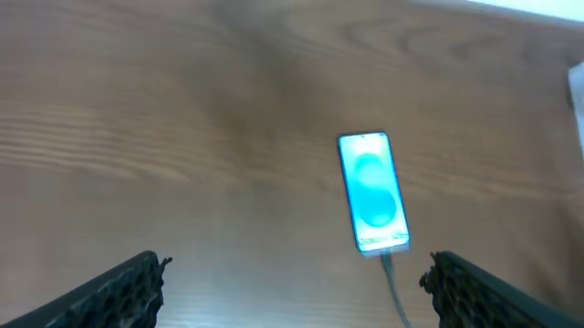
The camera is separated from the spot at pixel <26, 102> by 13.8in.
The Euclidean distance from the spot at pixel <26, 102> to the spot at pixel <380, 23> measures 19.6in.
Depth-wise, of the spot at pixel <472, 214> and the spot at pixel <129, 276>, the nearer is the spot at pixel <129, 276>.
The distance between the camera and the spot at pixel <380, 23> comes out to 18.6in.
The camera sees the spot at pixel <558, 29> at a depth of 21.5in.
